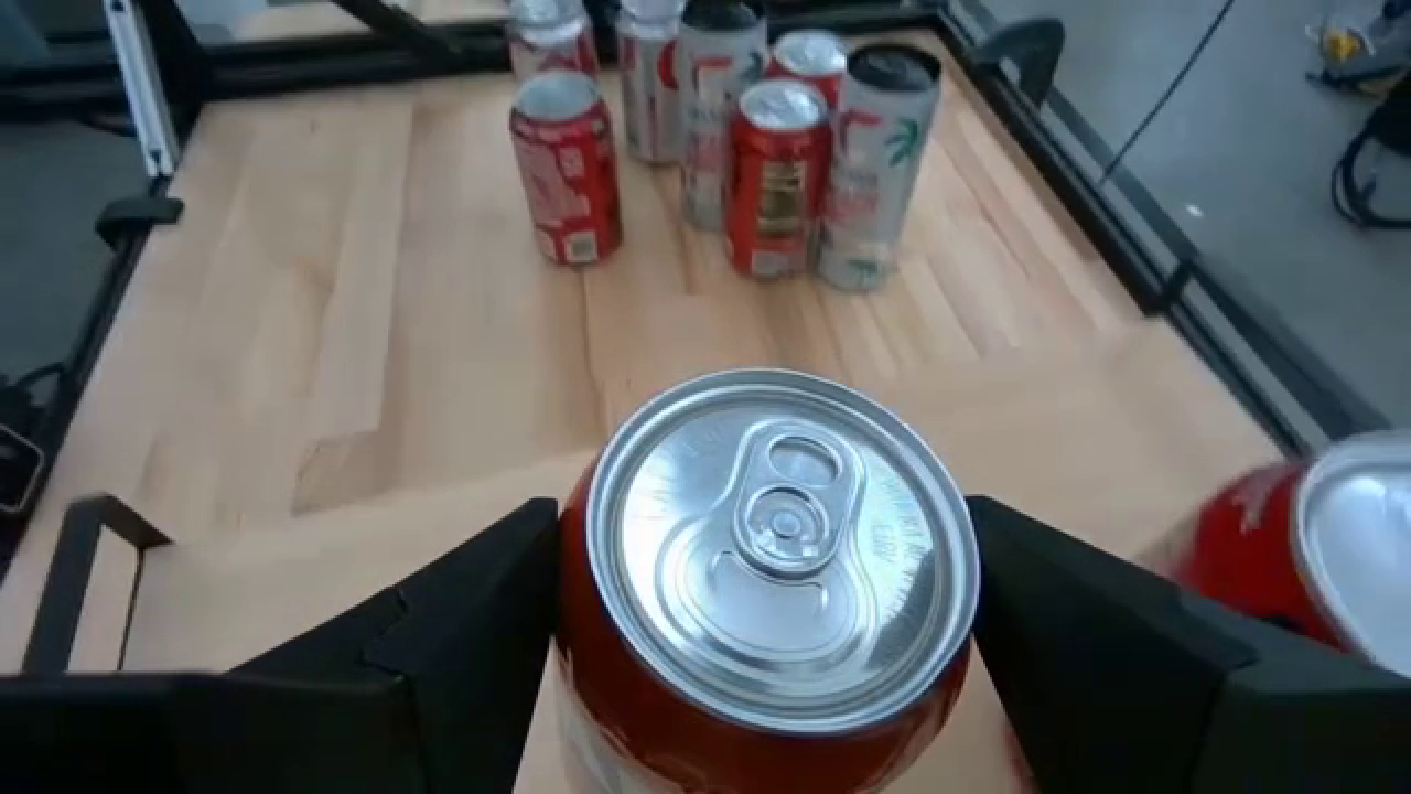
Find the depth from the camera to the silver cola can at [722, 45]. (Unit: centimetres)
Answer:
43.8
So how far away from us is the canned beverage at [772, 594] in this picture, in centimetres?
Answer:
8.9
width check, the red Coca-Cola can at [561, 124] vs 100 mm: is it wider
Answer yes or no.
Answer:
No.
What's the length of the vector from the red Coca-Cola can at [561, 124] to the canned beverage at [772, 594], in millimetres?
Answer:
412
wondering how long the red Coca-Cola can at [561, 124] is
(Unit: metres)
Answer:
0.127
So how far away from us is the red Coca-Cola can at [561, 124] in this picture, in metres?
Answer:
0.439
